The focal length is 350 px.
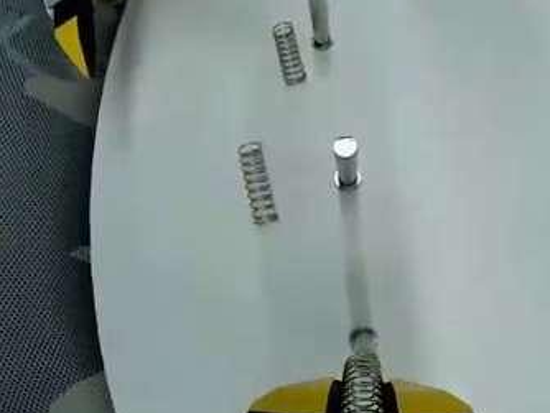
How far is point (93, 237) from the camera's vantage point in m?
0.252

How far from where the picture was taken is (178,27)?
0.279 m

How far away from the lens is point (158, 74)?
0.270m

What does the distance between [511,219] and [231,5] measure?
0.283 m

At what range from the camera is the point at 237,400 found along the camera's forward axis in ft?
0.669

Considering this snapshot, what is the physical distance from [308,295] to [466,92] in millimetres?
178

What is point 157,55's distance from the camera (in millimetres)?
276

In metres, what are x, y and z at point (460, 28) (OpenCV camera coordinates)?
(0.138, -0.147, 0.224)

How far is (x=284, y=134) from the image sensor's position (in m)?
0.233

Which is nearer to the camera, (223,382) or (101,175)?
(223,382)

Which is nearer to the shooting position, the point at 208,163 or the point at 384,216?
the point at 384,216

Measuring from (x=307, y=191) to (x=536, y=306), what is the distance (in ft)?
0.561

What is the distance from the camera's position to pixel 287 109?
23.6 centimetres

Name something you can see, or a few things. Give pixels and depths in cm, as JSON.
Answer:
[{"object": "pin", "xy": [364, 341], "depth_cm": 19.3}, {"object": "held spring", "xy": [363, 403], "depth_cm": 10.6}]

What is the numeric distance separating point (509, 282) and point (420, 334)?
68mm

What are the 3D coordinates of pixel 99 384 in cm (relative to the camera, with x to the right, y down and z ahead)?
(-16.1, 14.5, 24.7)

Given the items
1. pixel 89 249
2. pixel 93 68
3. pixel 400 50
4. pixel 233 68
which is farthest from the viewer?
pixel 89 249

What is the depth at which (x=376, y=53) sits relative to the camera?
232 millimetres
